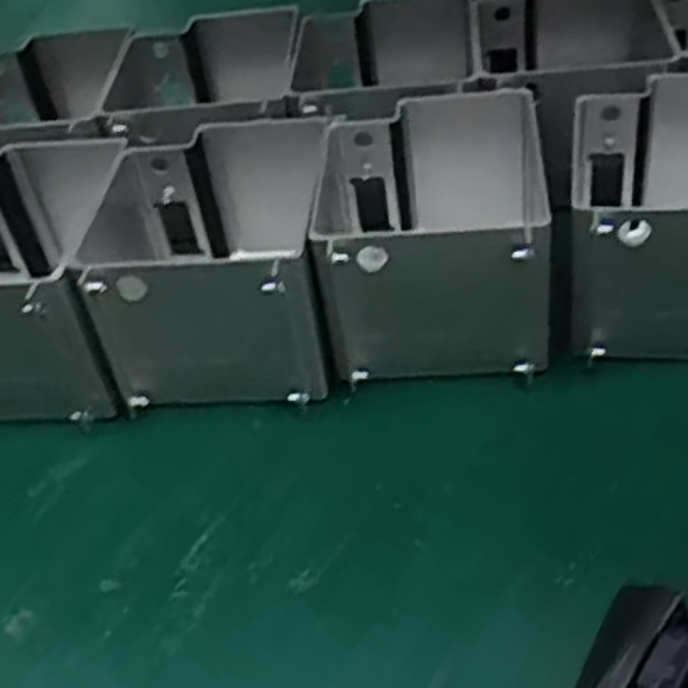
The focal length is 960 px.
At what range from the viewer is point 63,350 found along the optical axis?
534mm

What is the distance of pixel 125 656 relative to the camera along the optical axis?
45.6 cm

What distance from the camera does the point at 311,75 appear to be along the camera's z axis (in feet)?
2.399

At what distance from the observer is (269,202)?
64.6cm

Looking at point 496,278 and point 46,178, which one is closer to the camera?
point 496,278

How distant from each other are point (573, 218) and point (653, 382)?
12.4cm

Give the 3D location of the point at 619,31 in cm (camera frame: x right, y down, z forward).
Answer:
(20.3, -23.0, 69.9)

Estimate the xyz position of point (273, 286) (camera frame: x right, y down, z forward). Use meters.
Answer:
(-0.037, -0.030, 0.496)

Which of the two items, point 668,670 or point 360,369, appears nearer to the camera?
point 668,670

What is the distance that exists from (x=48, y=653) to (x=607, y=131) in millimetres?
434

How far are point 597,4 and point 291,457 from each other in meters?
0.406

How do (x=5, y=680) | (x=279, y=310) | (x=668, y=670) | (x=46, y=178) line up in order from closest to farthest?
(x=668, y=670), (x=5, y=680), (x=279, y=310), (x=46, y=178)

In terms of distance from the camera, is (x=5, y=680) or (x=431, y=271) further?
(x=431, y=271)

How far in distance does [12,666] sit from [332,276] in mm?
250

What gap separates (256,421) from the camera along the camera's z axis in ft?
1.822

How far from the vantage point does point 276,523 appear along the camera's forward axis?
0.501 m

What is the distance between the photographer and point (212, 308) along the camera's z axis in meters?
0.520

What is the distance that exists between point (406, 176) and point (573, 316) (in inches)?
6.10

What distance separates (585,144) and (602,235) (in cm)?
13.0

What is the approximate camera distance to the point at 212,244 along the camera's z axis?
64.0 cm

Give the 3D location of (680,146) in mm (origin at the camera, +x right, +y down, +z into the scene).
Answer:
(243, -143, 683)

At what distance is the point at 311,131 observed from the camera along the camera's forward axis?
60.2 centimetres

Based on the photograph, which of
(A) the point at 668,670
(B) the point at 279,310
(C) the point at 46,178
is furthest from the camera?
(C) the point at 46,178
